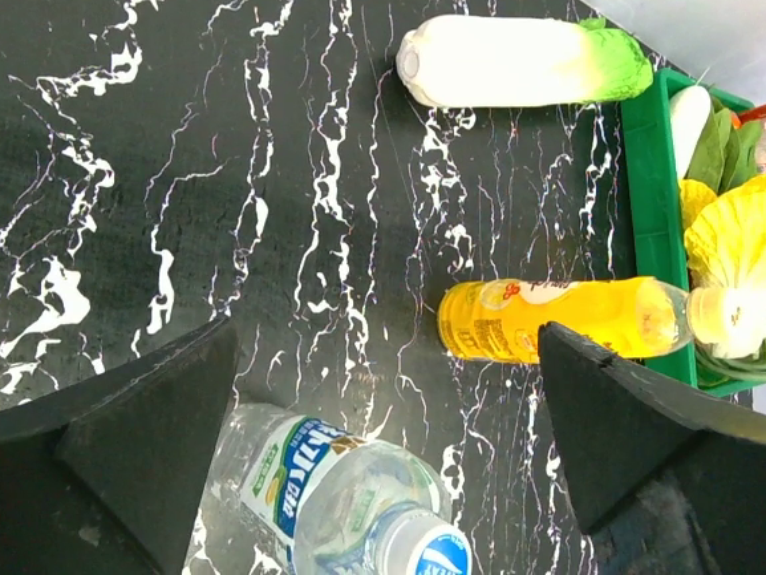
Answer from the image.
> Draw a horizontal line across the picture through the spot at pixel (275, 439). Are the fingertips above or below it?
Above.
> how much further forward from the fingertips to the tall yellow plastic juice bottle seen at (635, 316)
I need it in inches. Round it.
3
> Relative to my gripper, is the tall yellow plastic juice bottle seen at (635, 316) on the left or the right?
right
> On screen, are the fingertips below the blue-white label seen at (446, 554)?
Nope.
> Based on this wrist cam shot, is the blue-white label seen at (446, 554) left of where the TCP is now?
Nope.
